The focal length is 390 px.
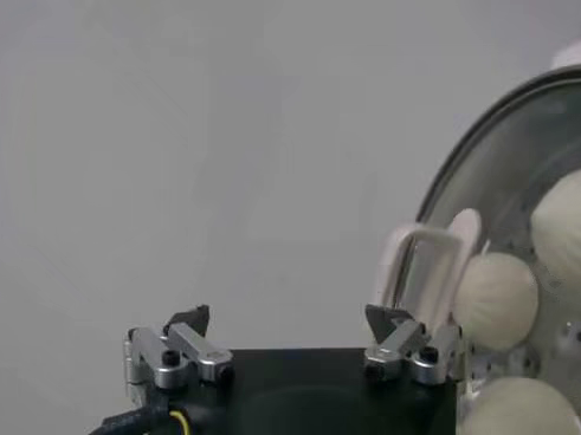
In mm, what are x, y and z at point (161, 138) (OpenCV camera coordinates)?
(-182, -111, 538)

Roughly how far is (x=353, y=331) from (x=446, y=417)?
1.450 ft

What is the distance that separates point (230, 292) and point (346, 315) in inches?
6.70

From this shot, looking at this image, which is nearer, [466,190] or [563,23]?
[466,190]

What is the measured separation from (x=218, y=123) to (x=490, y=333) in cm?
41.0

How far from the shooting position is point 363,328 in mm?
566

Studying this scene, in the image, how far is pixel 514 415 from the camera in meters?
0.25

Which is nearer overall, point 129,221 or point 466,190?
point 466,190

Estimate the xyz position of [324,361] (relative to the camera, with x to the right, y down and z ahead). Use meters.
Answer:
(0.015, 0.063, 0.170)

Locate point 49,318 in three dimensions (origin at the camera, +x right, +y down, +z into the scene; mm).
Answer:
(-355, 148, 546)

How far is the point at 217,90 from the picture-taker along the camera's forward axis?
53.7cm

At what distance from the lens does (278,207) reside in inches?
21.66

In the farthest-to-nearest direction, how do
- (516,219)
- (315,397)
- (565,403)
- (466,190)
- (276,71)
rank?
(276,71) > (466,190) > (516,219) > (565,403) > (315,397)

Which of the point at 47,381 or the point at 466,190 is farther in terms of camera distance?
the point at 47,381

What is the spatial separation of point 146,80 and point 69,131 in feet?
0.43

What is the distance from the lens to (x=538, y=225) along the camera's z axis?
236 mm

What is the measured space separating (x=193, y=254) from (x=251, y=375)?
40.9cm

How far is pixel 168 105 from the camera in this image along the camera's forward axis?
0.54 m

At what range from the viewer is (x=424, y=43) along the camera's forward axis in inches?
21.53

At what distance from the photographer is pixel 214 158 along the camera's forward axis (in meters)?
0.54

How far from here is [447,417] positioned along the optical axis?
137mm

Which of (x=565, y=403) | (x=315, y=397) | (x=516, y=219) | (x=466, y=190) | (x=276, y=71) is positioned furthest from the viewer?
(x=276, y=71)

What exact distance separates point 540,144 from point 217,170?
0.38 metres
